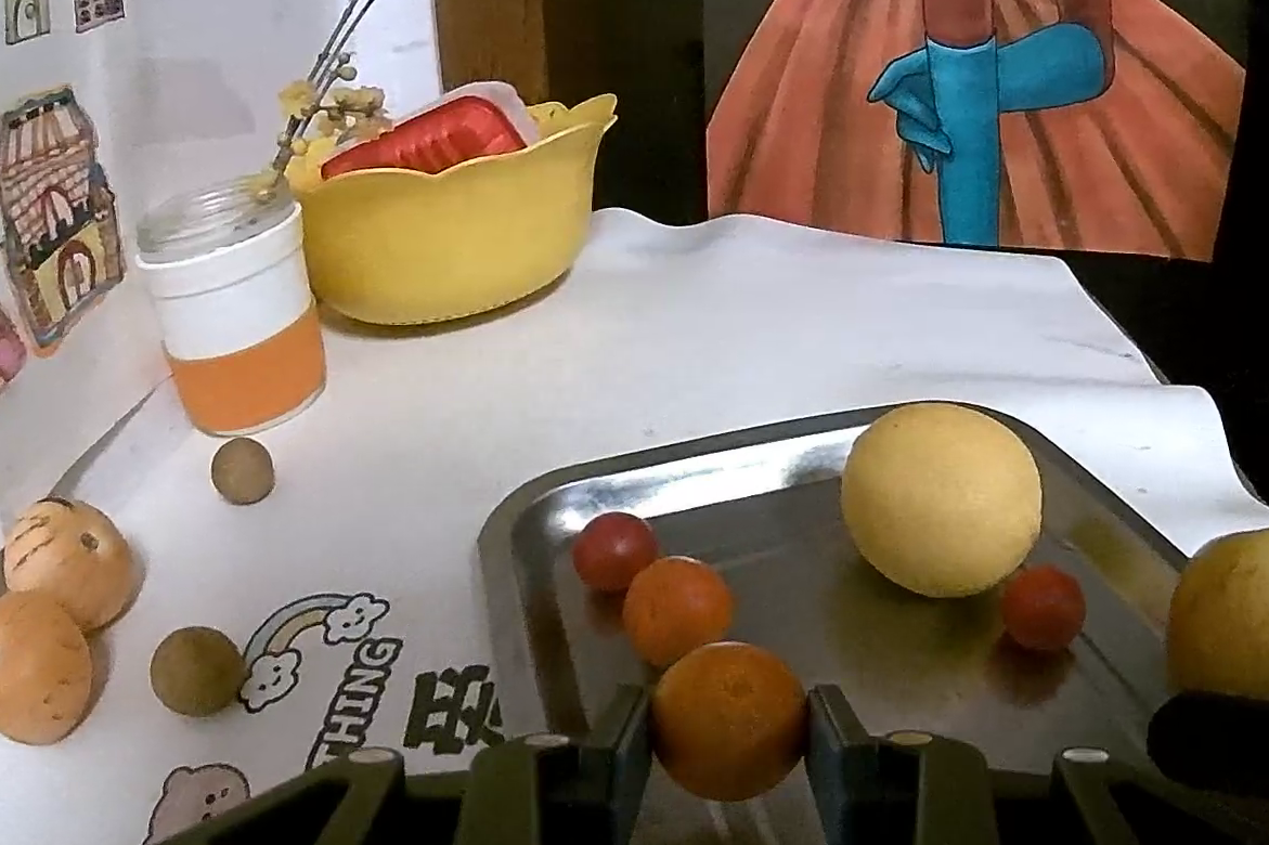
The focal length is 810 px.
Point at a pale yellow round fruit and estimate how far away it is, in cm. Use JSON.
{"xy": [942, 499], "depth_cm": 21.1}
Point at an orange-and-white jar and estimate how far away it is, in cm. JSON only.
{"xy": [232, 324], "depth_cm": 29.8}
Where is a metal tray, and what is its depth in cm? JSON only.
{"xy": [865, 663], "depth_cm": 21.7}
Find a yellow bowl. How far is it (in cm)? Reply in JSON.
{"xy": [461, 236], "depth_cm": 36.0}
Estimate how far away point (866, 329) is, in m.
0.404
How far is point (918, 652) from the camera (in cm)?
22.0
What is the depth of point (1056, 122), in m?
0.709
